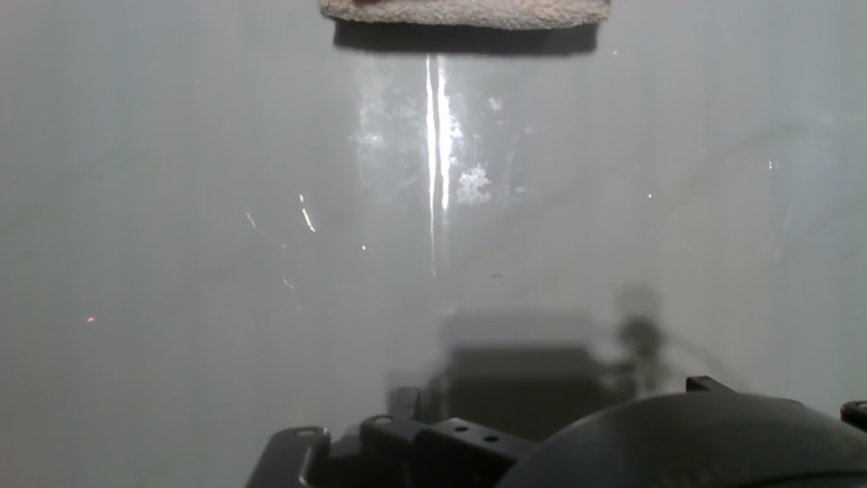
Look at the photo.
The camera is 43.0 cm above the table.
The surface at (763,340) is 0.0 cm above the table.
